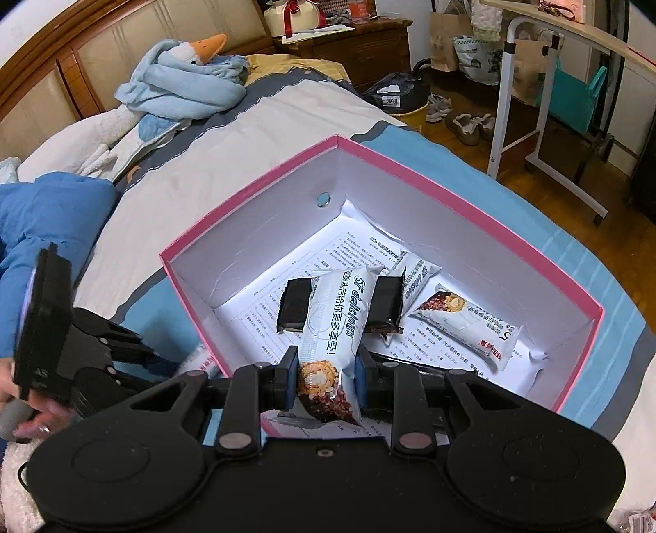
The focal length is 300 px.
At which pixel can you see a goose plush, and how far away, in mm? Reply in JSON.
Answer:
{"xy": [184, 78], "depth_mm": 578}

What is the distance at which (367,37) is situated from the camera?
0.779 m

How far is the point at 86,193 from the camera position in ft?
1.660

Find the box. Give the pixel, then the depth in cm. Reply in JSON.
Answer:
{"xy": [462, 204], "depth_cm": 21.6}

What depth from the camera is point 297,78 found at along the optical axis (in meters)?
0.686

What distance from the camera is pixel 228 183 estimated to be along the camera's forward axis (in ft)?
1.606

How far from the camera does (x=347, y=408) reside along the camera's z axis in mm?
119

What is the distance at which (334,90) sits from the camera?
625 millimetres

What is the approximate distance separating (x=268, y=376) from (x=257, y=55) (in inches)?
42.94

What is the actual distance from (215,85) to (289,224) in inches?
22.56

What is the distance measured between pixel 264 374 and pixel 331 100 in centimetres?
65.4

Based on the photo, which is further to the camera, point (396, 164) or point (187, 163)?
point (187, 163)

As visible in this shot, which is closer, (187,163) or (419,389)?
(419,389)

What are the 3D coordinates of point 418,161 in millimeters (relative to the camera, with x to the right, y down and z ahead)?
(142, -185, 417)

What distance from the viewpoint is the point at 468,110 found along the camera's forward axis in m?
1.183

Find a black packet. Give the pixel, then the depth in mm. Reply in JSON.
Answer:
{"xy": [295, 306], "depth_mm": 294}

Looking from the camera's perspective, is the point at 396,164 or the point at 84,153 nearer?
the point at 396,164

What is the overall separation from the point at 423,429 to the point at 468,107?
161.4 centimetres

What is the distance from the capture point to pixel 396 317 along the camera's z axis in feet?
0.808

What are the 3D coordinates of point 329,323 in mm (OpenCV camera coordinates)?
(2, 18, 140)

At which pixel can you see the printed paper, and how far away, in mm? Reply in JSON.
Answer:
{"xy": [262, 311], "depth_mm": 319}
